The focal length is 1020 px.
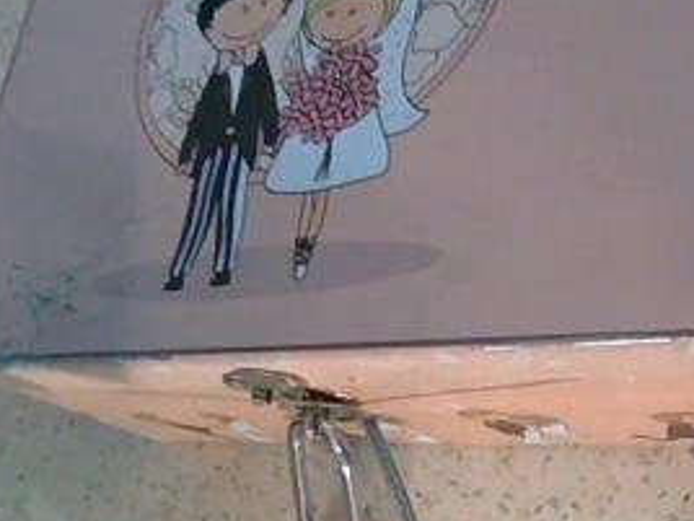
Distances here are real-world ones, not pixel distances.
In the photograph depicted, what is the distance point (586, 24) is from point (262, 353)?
0.099m

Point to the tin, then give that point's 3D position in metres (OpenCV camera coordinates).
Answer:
(498, 11), at (0.034, -0.055, 0.227)

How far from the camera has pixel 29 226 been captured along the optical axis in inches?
11.54

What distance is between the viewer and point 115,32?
309mm

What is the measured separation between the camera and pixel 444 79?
9.01 inches

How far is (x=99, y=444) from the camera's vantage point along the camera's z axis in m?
0.371

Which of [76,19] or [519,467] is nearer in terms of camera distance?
[519,467]

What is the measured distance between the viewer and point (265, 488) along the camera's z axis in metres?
0.320

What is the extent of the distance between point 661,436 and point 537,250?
0.072 metres

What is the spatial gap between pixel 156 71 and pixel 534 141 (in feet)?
0.409

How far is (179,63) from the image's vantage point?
285 millimetres

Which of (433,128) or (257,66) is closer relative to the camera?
(433,128)

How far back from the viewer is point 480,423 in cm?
25.2

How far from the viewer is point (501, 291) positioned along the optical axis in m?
0.197

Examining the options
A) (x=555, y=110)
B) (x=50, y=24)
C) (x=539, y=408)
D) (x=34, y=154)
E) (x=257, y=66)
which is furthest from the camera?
(x=50, y=24)

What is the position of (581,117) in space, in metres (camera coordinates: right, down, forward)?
(0.047, -0.029, 0.203)

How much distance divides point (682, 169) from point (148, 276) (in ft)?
0.439

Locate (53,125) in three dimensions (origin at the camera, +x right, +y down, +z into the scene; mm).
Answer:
(-83, -38, 307)
